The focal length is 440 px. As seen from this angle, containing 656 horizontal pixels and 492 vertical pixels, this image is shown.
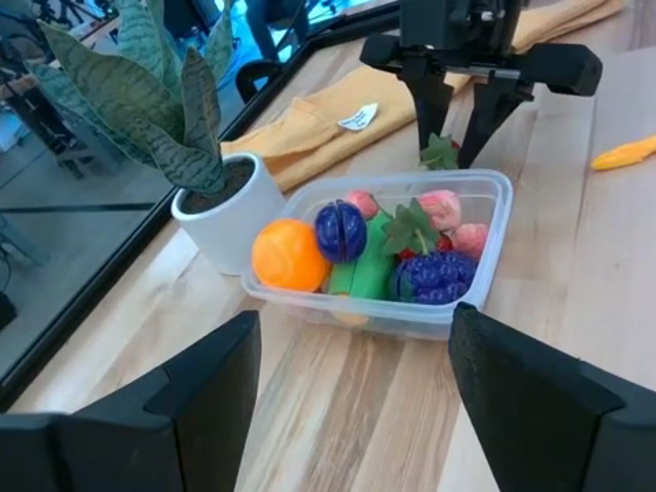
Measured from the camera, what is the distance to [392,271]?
0.30 meters

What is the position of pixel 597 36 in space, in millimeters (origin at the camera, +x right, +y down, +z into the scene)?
(275, -214, 461)

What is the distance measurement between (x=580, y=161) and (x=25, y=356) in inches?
21.29

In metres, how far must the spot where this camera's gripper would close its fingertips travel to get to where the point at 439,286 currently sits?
0.16

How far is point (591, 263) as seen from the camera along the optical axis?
28.2cm

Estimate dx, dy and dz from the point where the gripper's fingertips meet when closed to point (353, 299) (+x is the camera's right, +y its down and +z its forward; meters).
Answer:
(0.009, 0.012, 0.156)

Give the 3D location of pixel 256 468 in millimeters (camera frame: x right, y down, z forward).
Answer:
(-45, 138, 270)

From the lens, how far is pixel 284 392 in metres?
0.30

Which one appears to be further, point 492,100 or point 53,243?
point 53,243

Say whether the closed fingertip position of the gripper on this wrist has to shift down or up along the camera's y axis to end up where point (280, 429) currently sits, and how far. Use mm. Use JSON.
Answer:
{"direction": "down", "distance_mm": 99}

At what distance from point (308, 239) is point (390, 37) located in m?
0.21

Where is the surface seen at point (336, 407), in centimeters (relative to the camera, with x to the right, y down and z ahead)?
(0.5, 10.3, 27.9)

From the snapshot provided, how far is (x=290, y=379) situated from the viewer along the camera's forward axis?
309 millimetres

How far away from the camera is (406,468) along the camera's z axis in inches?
9.34

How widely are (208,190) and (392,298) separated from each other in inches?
7.83

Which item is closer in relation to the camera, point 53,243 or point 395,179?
point 395,179

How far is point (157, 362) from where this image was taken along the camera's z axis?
0.38 m

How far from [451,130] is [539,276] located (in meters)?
0.21

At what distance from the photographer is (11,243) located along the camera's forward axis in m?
2.79

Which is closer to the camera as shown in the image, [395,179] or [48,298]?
[395,179]

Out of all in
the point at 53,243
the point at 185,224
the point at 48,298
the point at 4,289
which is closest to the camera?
the point at 185,224

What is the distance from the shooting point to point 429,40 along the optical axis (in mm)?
314

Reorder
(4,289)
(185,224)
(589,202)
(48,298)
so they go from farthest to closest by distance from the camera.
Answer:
(4,289) → (48,298) → (185,224) → (589,202)

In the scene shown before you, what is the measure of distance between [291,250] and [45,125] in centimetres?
386.8

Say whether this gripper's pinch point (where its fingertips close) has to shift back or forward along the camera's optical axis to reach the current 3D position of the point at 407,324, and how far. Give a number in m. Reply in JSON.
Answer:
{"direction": "forward", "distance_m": 0.150}

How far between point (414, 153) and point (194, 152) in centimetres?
21.5

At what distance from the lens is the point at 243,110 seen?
68.3 centimetres
